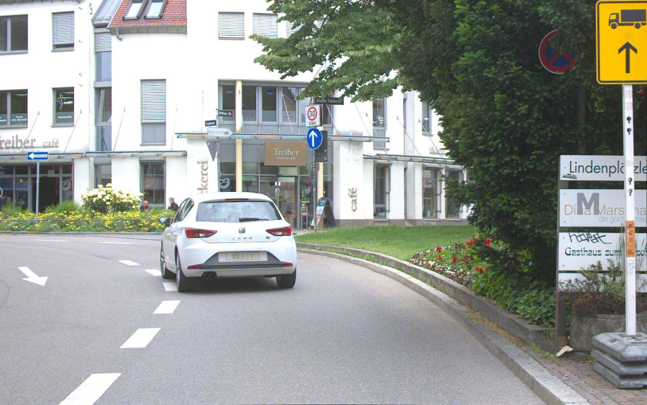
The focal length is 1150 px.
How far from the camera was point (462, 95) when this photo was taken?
11.4m

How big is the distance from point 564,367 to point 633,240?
1.19m

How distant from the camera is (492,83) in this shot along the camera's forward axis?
1010cm

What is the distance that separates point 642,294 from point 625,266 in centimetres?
49

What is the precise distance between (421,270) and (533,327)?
7.39m

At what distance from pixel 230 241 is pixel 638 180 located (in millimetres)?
7709

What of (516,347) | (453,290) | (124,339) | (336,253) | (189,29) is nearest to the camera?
(516,347)

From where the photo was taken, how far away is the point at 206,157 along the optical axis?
4794cm

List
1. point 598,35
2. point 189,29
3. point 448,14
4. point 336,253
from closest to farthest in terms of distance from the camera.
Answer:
point 598,35, point 448,14, point 336,253, point 189,29

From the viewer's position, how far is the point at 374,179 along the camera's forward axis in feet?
167

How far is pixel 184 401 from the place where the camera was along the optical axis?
8.34m

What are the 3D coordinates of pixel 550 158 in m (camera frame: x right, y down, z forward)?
(2.02, -0.35, 10.17)

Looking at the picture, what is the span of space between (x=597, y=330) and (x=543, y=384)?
920mm

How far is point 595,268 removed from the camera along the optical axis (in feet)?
30.4

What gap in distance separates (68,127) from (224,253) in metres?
35.1

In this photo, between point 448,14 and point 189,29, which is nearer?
point 448,14

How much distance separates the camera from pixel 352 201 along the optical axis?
49.8m

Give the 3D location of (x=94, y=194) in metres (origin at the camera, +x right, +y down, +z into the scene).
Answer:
(-8.17, -0.15, 41.60)

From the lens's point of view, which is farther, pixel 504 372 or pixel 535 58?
pixel 535 58

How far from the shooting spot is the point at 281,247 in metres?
16.1

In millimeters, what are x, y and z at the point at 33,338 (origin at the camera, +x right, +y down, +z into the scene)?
(-3037, 1463, 12178)

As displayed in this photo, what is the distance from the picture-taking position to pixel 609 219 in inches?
361

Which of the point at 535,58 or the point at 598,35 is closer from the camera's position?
the point at 598,35
